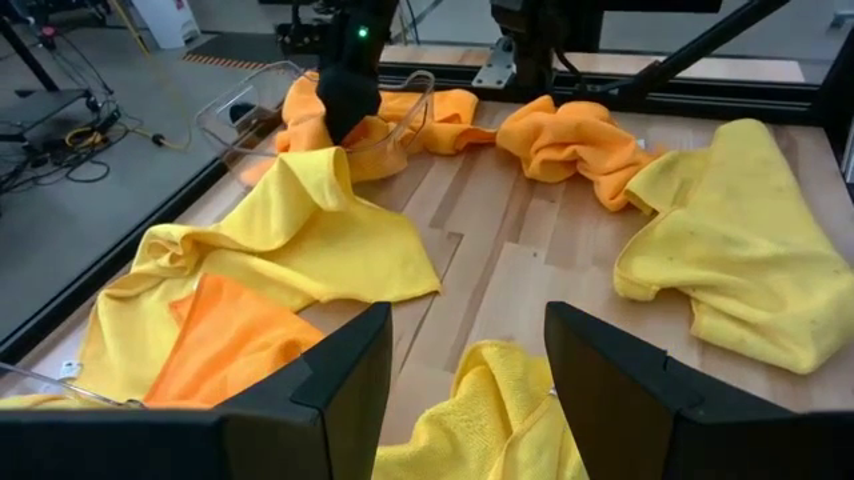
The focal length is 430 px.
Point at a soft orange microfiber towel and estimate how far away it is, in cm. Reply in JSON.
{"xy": [567, 140], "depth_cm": 46.8}
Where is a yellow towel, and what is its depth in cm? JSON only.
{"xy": [734, 246], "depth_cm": 36.1}
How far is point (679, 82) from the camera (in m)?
0.59
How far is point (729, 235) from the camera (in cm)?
36.6
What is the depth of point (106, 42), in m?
3.83
